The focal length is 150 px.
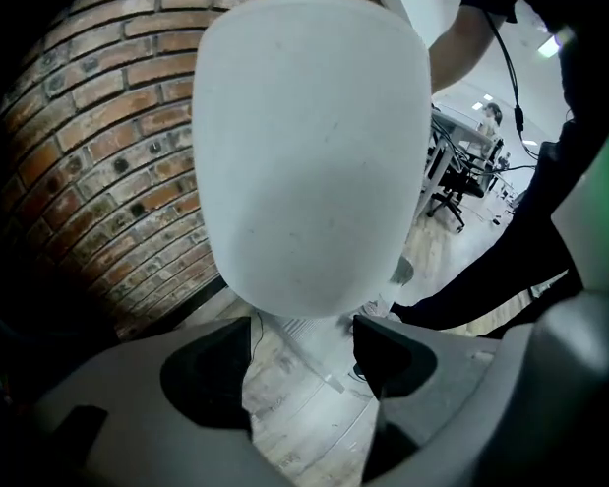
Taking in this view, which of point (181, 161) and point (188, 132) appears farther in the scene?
point (181, 161)

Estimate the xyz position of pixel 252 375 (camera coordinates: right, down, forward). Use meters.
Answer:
(-0.193, 0.486, 0.432)

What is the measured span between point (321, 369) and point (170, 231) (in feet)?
1.66

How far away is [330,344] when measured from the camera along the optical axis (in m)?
0.26

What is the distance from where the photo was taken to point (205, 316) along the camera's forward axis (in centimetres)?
55.3

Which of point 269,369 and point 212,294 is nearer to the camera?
point 269,369

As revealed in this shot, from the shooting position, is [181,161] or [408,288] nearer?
[181,161]

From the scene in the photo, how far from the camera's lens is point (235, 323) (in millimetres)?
71

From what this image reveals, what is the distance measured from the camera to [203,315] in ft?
1.82

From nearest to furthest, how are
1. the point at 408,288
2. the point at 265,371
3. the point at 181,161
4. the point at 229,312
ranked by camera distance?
the point at 181,161, the point at 265,371, the point at 229,312, the point at 408,288

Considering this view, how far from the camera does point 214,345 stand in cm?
4.8

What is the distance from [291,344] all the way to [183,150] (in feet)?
1.63

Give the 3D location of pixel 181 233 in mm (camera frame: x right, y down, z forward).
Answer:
(-377, -29, 386)

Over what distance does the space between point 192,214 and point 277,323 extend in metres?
0.39

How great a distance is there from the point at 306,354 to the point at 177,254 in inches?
18.89

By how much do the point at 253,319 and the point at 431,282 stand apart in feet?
3.78

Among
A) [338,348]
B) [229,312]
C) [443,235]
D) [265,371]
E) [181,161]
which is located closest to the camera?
[338,348]

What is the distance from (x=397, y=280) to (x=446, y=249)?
4.040 ft

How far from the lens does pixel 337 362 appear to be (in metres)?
0.23

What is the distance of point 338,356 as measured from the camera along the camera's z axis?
0.24 m

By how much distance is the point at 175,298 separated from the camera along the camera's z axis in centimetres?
46.8

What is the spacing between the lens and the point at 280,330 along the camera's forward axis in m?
0.27

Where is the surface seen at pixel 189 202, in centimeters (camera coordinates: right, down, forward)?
(-32.9, -11.7, 36.0)
